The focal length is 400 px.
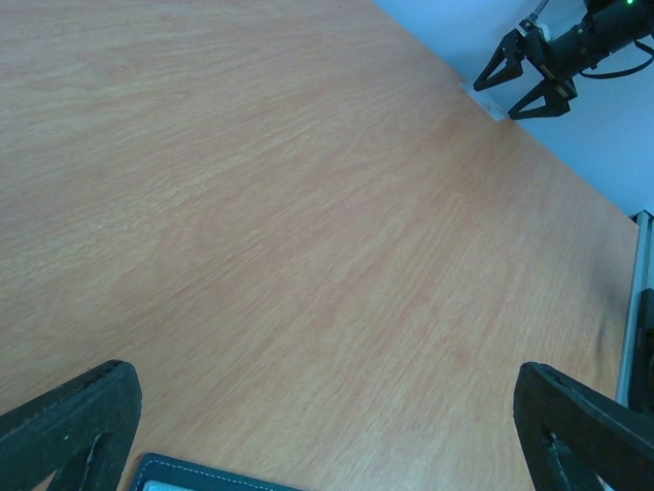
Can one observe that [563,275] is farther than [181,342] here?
Yes

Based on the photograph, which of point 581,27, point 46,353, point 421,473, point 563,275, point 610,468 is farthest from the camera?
point 581,27

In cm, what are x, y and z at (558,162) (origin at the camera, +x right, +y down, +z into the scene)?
(35.9, -12.9, 62.2)

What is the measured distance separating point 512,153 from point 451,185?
176 mm

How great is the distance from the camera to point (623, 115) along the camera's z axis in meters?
0.587

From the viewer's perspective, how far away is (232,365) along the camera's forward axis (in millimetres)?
247

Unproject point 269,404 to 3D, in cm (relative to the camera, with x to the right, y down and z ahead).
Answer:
(-3.5, 9.6, 24.3)

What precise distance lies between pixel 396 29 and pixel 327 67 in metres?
0.238

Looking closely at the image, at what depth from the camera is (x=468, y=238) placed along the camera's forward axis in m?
0.416

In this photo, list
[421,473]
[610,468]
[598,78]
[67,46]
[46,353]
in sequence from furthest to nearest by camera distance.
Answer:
[598,78]
[67,46]
[421,473]
[46,353]
[610,468]

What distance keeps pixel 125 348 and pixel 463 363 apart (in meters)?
0.245

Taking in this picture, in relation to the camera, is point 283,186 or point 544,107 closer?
point 283,186

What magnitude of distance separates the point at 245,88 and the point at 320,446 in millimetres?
334

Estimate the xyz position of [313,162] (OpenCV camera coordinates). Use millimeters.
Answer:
(-13, -79, 385)

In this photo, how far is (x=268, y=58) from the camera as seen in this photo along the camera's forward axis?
456 mm

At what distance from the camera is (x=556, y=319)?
401 millimetres

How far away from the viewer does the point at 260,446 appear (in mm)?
228

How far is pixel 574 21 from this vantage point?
0.563 metres

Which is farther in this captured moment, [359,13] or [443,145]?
[359,13]

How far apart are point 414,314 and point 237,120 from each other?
0.237 m

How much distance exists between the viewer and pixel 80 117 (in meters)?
0.305

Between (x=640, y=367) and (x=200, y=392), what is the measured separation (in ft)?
1.378

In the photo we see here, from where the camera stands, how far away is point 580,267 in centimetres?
47.3
